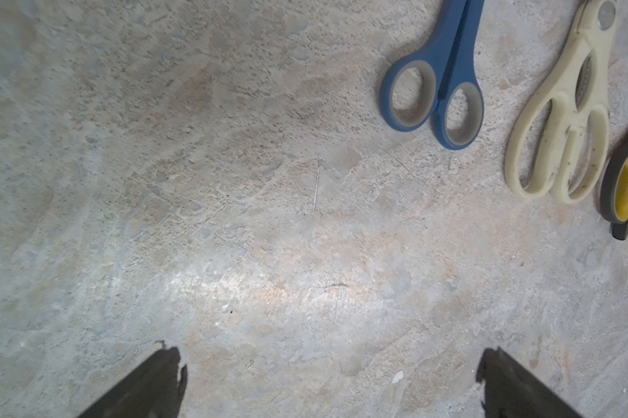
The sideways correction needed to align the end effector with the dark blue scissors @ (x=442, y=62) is 2in right.
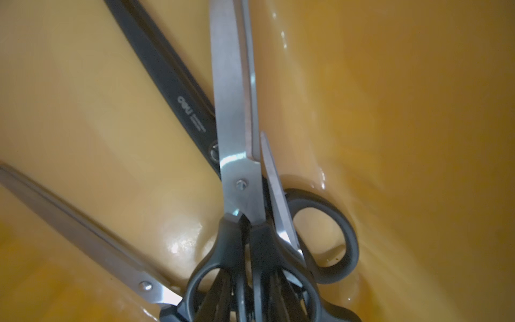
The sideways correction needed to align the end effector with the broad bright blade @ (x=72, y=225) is 3in left.
